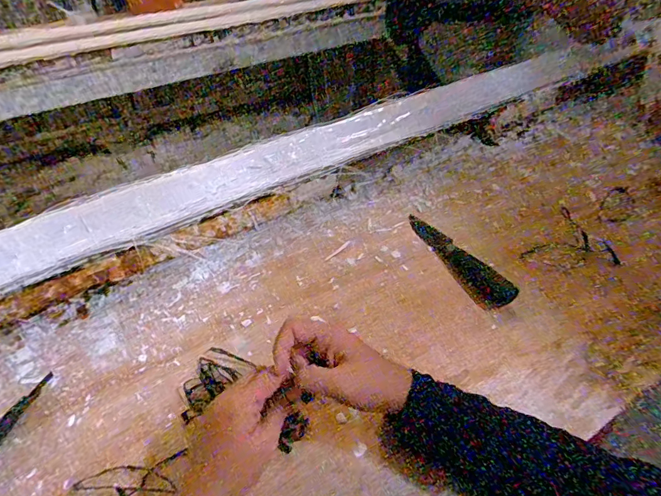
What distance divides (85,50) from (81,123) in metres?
0.328

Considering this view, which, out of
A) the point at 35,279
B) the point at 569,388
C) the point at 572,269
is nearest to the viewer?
the point at 569,388

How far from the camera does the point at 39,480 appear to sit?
1.219 feet

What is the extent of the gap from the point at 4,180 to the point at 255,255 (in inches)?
47.88

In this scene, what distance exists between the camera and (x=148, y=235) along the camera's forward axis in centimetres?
53.2

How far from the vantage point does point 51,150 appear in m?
1.421

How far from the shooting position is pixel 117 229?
537 millimetres

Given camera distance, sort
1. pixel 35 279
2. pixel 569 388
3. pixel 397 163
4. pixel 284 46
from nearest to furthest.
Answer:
1. pixel 569 388
2. pixel 35 279
3. pixel 397 163
4. pixel 284 46

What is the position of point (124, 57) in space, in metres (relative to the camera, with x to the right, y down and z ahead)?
(-0.629, -0.583, 1.246)

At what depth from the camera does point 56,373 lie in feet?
1.487

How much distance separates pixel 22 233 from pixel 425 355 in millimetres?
518

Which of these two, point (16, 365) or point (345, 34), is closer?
point (16, 365)

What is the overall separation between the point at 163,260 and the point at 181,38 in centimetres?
101.6

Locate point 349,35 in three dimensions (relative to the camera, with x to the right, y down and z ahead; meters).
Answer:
(0.071, -0.765, 1.470)

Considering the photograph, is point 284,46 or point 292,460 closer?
point 292,460

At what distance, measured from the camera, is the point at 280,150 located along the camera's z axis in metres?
0.646

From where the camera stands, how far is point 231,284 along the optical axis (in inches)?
21.28

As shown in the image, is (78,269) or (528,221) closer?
(78,269)

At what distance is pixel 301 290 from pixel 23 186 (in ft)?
4.438

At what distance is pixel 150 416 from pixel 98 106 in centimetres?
140.9

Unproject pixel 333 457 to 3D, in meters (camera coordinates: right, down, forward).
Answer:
(0.003, 0.197, 0.384)

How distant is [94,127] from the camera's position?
4.947ft

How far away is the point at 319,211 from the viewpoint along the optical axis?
25.33 inches
